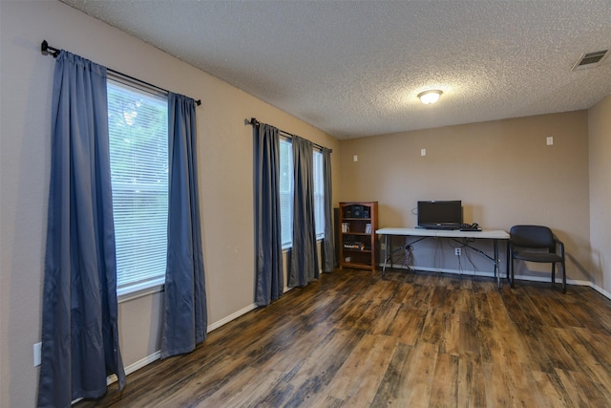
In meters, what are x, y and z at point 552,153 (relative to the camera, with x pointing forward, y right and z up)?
(4.26, 3.67, 0.75)

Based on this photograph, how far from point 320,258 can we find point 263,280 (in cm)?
178

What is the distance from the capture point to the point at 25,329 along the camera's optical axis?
1.60 m

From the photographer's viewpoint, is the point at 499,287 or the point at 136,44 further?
the point at 499,287

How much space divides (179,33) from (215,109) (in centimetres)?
79

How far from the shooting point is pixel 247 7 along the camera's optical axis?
1.87 metres

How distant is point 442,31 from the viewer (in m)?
2.16

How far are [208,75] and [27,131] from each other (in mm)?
1588

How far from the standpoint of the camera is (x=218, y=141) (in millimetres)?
2893

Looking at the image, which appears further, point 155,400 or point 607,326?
point 607,326

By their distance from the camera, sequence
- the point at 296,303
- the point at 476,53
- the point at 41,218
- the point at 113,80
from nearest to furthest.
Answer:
the point at 41,218 → the point at 113,80 → the point at 476,53 → the point at 296,303

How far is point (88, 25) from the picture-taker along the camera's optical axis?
1921mm

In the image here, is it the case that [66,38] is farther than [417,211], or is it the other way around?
[417,211]

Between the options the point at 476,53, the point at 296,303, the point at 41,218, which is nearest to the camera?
the point at 41,218

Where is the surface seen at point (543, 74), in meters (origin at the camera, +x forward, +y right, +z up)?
(2.89, 2.41, 1.31)

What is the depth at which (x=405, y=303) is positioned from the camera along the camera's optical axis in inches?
138

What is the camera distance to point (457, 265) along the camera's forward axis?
4816 mm

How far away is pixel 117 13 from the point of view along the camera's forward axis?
1913 mm

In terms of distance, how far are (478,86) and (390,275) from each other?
3015mm

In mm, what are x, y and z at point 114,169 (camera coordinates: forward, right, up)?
(2057, -1374, 247)

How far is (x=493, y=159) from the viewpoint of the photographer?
4.61 meters

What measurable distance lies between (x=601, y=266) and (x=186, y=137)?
17.2 feet

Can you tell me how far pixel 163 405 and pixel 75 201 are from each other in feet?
4.53
